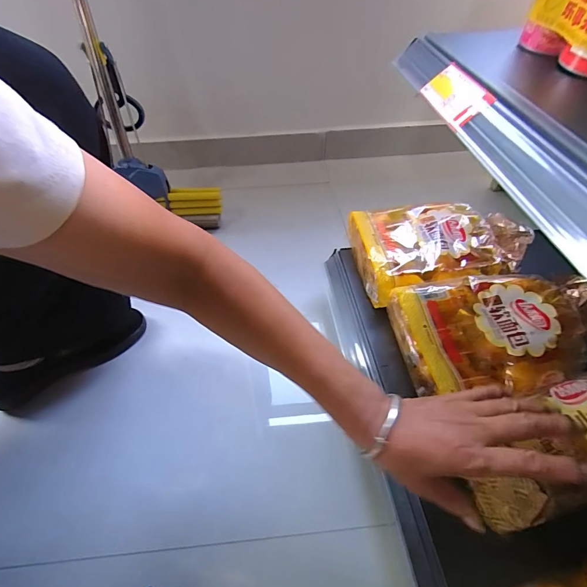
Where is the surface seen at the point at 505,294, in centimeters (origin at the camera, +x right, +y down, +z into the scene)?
(28.1, 0.1, 48.2)

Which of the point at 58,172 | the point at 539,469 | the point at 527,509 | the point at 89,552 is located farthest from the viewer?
the point at 89,552

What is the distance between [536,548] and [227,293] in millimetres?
550

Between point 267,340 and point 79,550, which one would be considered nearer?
point 267,340

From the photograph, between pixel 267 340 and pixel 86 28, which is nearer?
pixel 267 340

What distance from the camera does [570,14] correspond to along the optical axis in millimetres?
340

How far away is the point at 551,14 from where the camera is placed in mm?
357

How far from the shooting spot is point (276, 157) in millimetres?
1025

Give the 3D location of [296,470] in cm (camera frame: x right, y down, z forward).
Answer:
(0.4, 26.3, 53.4)

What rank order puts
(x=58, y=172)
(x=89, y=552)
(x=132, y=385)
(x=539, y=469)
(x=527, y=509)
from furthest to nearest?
(x=132, y=385) > (x=89, y=552) > (x=527, y=509) > (x=539, y=469) > (x=58, y=172)

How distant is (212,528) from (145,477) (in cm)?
13.3

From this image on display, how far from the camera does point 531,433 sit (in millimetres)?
301

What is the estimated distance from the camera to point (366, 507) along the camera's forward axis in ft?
1.570

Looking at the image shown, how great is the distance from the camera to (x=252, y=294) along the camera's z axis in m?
0.325

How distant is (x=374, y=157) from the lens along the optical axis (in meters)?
1.050

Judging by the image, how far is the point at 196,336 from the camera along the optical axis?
26.49 inches

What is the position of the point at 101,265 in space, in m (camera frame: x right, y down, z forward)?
(-0.143, -0.021, 0.266)

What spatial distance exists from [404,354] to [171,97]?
0.806m

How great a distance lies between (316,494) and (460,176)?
87.8 centimetres

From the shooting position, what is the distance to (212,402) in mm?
613

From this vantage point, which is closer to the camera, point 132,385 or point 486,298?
point 486,298

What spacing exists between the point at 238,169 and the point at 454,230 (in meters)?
0.647

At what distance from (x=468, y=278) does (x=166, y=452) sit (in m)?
0.526
